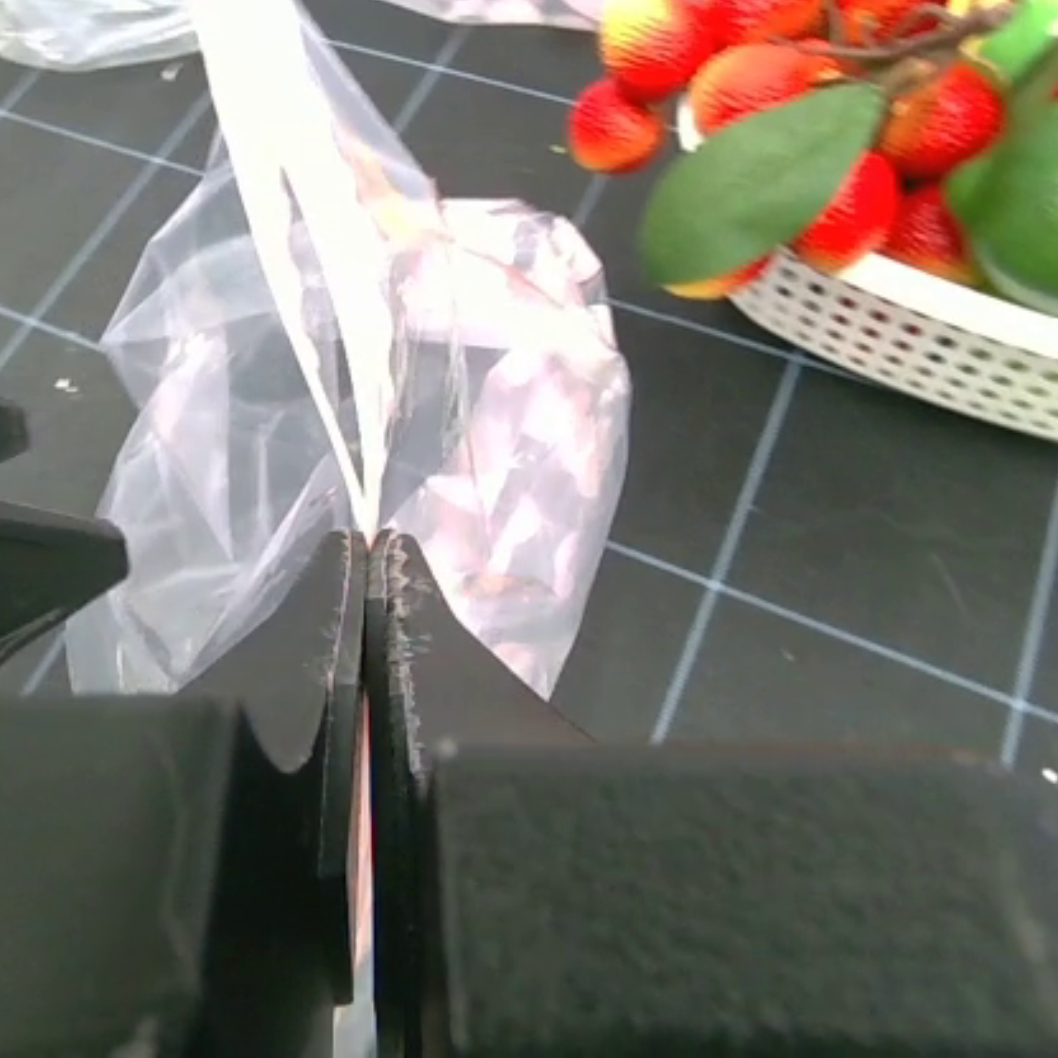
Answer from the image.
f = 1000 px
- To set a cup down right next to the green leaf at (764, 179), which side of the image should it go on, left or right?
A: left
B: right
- B
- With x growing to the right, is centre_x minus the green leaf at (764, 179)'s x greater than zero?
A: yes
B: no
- B
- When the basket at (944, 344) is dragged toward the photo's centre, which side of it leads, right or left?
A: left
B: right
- A
